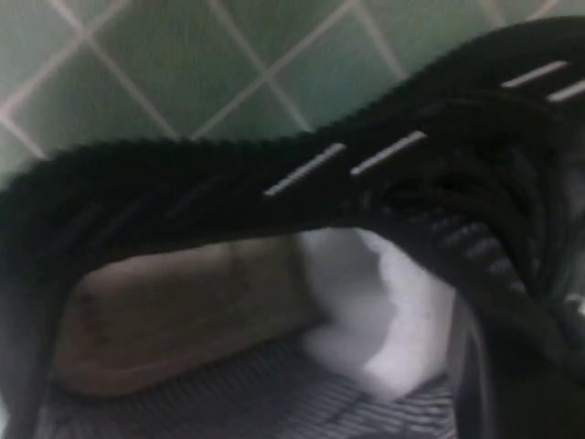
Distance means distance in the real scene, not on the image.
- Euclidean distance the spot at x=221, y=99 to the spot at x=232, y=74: 1.0 cm
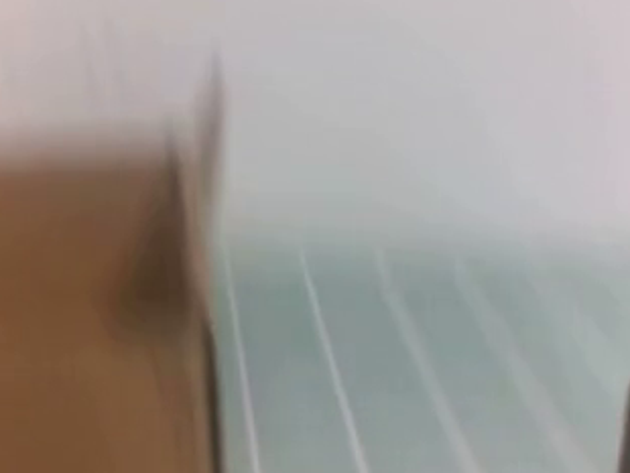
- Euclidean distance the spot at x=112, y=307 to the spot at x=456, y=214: 27.5 cm
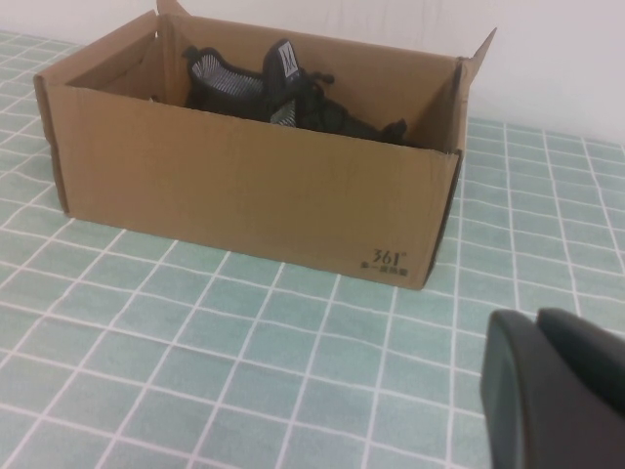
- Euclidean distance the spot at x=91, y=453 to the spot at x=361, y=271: 23.6 cm
